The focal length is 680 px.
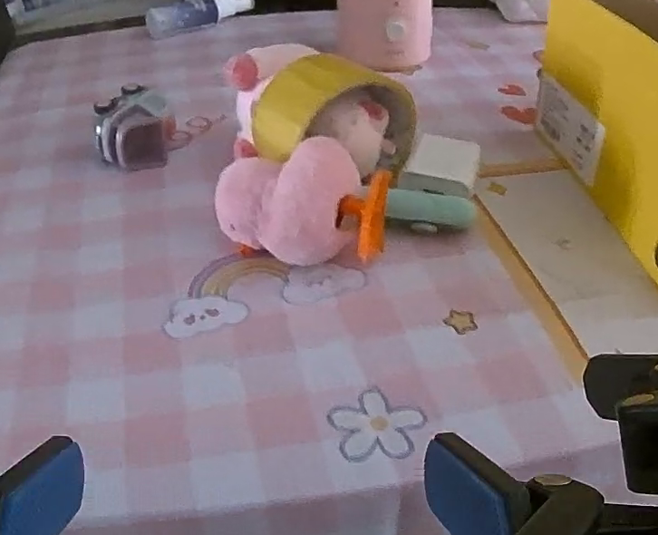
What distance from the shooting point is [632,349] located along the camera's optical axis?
30.9 centimetres

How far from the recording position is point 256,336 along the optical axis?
313mm

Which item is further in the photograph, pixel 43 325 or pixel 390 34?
pixel 390 34

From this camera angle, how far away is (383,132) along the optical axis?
386 millimetres

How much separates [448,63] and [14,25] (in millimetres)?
488

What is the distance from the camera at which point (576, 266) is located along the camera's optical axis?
0.359 m

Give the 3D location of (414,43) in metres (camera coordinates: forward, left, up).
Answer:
(0.559, -0.076, 0.192)

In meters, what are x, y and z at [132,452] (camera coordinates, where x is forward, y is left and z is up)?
(0.259, 0.078, -0.075)

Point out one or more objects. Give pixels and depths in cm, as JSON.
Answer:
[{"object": "spray bottle", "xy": [200, 14], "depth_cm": 65.0}, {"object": "orange clip", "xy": [368, 216], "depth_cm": 32.6}, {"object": "pink plush pig", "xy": [300, 193], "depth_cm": 32.5}, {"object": "yellow tape roll", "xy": [321, 95], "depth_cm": 34.9}, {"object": "small purple watch", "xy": [132, 130], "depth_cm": 41.4}, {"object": "white block", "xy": [445, 161], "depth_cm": 39.3}]

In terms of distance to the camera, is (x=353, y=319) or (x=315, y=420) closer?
(x=315, y=420)

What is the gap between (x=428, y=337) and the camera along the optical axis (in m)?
0.314

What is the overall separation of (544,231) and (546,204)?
30 millimetres

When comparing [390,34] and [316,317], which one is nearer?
[316,317]

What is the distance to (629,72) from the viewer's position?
0.350 meters

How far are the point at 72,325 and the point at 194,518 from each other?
0.126 metres

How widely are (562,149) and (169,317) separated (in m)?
0.290

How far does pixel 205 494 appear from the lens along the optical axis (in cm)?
24.5

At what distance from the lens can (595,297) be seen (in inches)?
13.33
